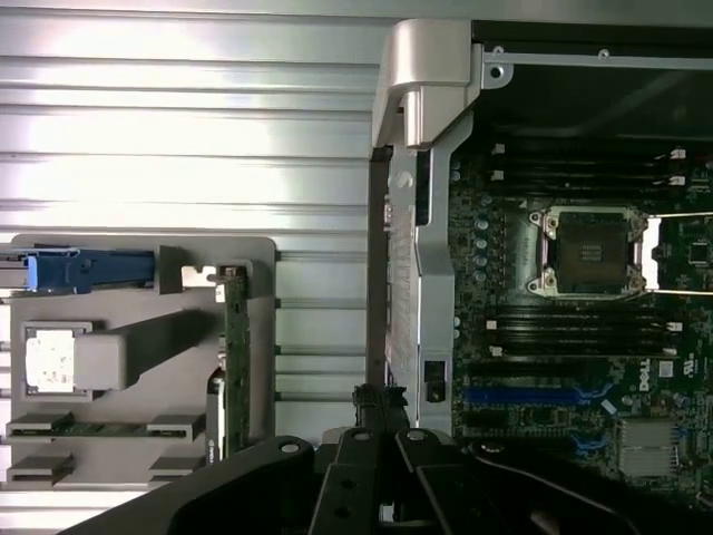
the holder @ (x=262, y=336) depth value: 14.4 inches
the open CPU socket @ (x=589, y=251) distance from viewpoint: 13.8 inches
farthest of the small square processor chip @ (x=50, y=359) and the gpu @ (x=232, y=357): the small square processor chip
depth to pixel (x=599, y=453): 14.0 inches
